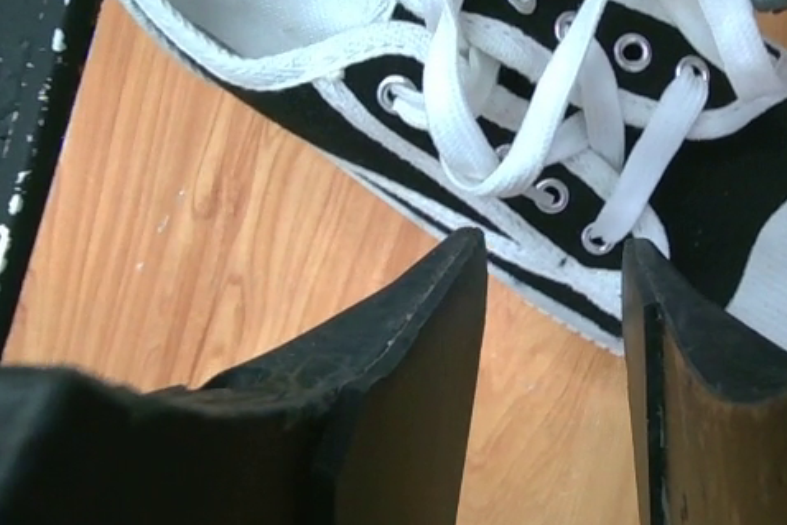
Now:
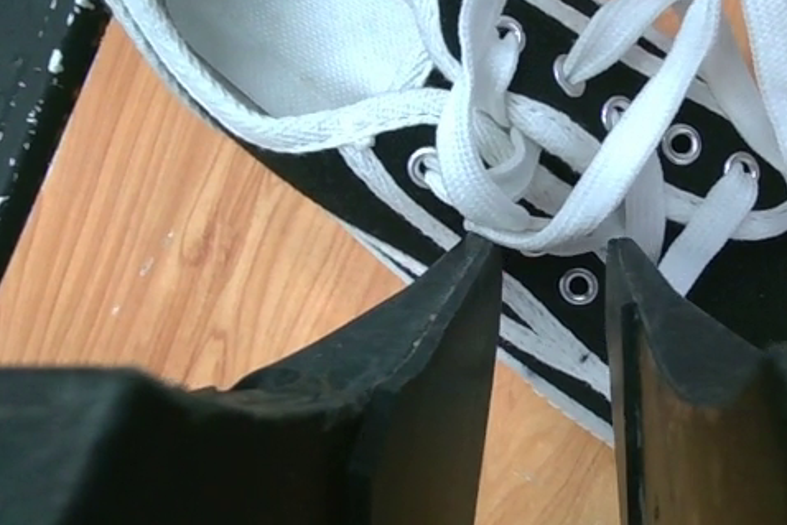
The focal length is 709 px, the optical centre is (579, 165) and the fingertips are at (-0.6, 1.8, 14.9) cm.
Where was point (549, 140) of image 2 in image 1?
[504, 54]
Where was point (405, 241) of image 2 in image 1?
[387, 166]
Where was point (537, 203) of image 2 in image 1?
[499, 120]
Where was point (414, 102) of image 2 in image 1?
[377, 34]
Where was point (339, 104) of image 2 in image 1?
[311, 42]
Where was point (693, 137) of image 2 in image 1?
[644, 45]
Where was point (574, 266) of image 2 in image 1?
[545, 177]
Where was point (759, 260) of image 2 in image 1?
[720, 160]
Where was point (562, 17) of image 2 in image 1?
out of view
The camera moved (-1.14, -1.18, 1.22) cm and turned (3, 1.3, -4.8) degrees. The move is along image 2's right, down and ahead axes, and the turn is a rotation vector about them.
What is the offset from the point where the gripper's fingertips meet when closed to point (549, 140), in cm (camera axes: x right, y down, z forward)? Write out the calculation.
In image 1: (504, 54)
Lens distortion: small
With the camera's turn undone = (504, 54) rotated by (-3, -1.3, 4.8) degrees = (496, 85)
Shift in y = 85 - 140 = -55 px
Pixels from centre = 85 - 165 = -80 px
Depth = (focal length * move down - pixels from centre * move ahead) / shift = (709 * (-1.18) - (-80) * 1.22) / (-55) = (-836.62 - (-97.6)) / (-55) = -739.02 / (-55) = 13.4 cm
Right of the camera = (x - centre x) * depth / focal length = (549 - 579) * 13.4 / 709 = -0.6 cm
Down from the camera = (y - centre y) * depth / focal length = (140 - 165) * 13.4 / 709 = -0.5 cm
Offset = (right, down, depth) - fingertips = (-0.6, -0.5, 13.4) - (-0.6, 1.8, 14.9) = (0.0, -2.3, -1.5) cm
Between the fingers? no
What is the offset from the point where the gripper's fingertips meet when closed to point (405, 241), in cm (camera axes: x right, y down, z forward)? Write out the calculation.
In image 1: (387, 166)
Lens distortion: small
With the camera's turn undone = (387, 166) rotated by (-3, -1.3, 4.8) degrees = (369, 186)
Shift in y = 186 - 241 = -55 px
Pixels from centre = 186 - 165 = 21 px
Depth = (focal length * move down - pixels from centre * move ahead) / shift = (709 * (-1.18) - 21 * 1.22) / (-55) = (-836.62 - 25.62) / (-55) = -862.24 / (-55) = 15.7 cm
Right of the camera = (x - centre x) * depth / focal length = (405 - 579) * 15.7 / 709 = -3.9 cm
Down from the camera = (y - centre y) * depth / focal length = (241 - 165) * 15.7 / 709 = 1.7 cm
Offset = (right, down, depth) - fingertips = (-3.9, 1.7, 15.7) - (-0.6, 1.8, 14.9) = (-3.3, -0.1, 0.8) cm
Between the fingers? maybe
